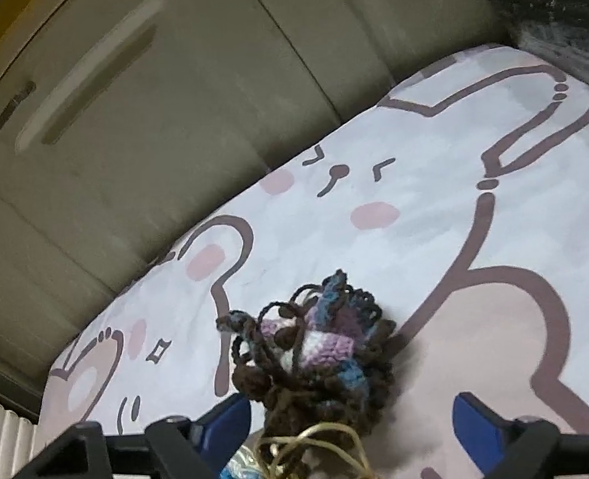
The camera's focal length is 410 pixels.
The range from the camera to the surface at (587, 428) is 0.12 m.
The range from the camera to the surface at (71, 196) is 0.42 m.
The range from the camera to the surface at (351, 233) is 0.29 m.
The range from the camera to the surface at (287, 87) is 0.40 m.
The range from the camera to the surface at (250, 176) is 0.45 m.
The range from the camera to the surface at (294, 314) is 0.20 m.
